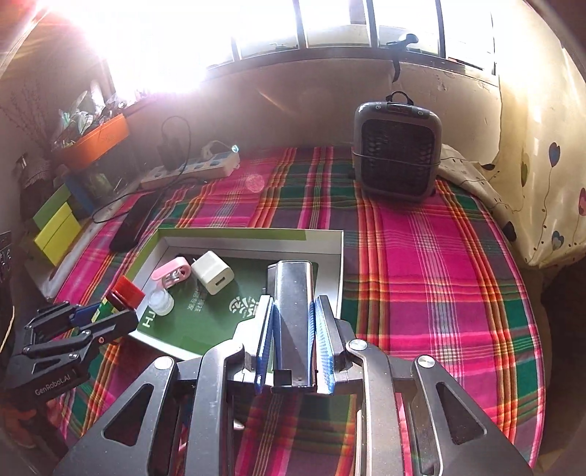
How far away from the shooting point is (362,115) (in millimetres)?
236

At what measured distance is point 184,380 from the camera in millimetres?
62

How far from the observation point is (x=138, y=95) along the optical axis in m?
0.417

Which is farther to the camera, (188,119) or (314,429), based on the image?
(188,119)

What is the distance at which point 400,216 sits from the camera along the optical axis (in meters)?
0.267

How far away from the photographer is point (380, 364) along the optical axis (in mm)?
66

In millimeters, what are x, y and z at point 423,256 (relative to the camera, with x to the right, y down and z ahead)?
(146, 12, 218)

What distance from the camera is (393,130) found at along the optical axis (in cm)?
22.5

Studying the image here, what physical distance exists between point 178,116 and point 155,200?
23.6 centimetres

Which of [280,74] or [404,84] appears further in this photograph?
[280,74]

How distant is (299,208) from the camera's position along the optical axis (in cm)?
30.5

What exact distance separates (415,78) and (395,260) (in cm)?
35.7

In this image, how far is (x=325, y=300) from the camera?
11.3cm

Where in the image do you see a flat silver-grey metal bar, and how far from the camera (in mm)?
[293, 311], 116 mm

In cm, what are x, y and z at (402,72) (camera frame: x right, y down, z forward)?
(20.5, -32.0, 28.7)

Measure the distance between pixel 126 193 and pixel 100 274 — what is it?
314mm

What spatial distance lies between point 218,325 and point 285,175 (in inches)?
10.69

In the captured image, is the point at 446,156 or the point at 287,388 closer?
the point at 287,388
